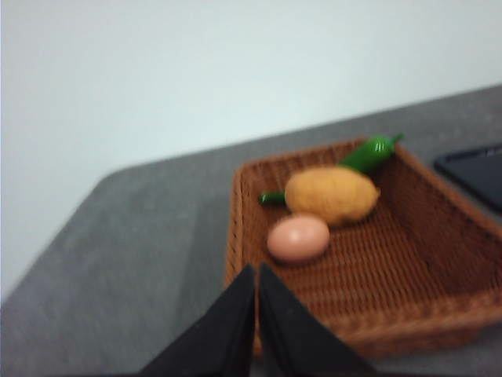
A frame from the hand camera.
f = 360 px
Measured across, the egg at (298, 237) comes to 5.8 cm.
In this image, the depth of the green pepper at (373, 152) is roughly 39.6 cm.
